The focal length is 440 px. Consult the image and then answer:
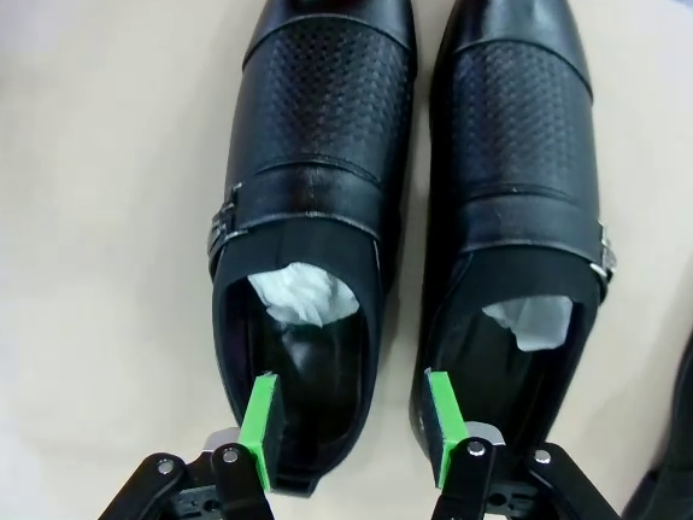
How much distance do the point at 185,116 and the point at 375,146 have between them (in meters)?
0.13

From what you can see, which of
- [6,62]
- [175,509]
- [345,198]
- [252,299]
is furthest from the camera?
[6,62]

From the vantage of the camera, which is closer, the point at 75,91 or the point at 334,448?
the point at 334,448

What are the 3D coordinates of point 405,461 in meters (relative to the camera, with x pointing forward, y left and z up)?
(0.275, -0.041, -0.138)

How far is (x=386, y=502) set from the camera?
0.29 meters

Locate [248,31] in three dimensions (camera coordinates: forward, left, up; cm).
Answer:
(21.7, 5.4, 12.7)

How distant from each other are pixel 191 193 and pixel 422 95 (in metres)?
0.14

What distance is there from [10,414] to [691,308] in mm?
567

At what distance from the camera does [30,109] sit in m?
0.23

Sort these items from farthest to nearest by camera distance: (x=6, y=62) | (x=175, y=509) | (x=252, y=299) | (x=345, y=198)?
(x=6, y=62) > (x=252, y=299) > (x=345, y=198) > (x=175, y=509)

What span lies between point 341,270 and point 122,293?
0.18 meters

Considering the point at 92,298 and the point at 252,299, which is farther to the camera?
the point at 92,298

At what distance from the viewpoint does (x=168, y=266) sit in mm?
253

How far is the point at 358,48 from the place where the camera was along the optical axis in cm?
17.2

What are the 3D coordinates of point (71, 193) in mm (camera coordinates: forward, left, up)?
(245, 180, 45)

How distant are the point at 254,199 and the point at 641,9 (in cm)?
25.6

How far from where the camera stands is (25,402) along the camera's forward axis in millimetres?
293

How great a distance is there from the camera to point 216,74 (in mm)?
224

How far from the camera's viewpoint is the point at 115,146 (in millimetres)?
237

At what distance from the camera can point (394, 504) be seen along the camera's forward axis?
0.29 metres

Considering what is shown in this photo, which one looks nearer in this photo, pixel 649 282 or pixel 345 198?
pixel 345 198

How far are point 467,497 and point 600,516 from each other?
32 millimetres

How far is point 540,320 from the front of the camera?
0.17 metres
